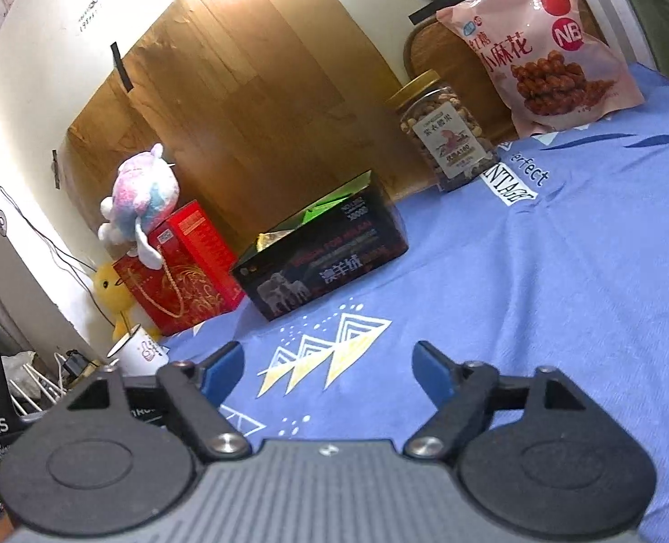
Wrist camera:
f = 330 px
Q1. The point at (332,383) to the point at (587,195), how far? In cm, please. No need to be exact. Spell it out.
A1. Twenty-six centimetres.

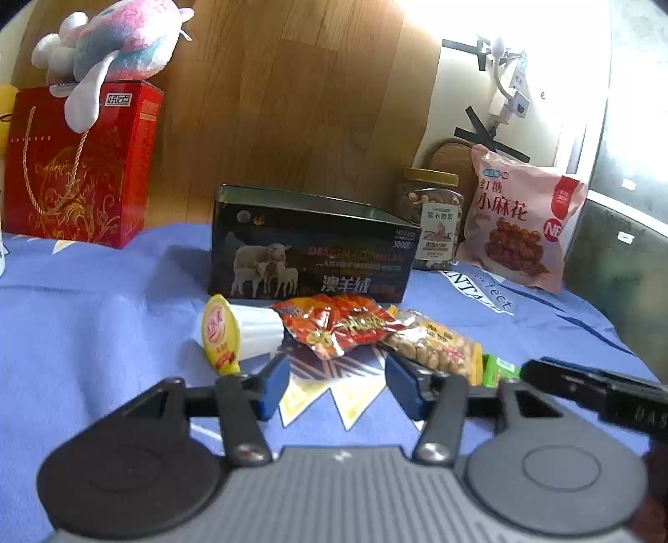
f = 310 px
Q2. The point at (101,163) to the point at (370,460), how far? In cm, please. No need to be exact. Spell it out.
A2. Thirty-seven centimetres.

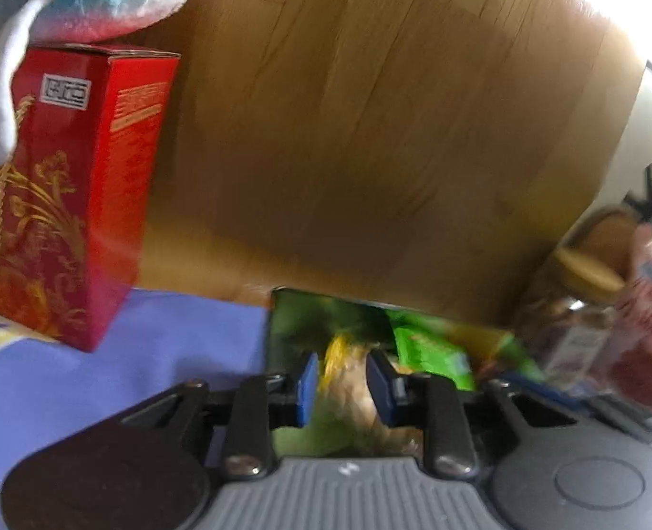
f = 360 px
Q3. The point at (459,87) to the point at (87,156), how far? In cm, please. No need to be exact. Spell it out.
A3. Twenty-six centimetres.

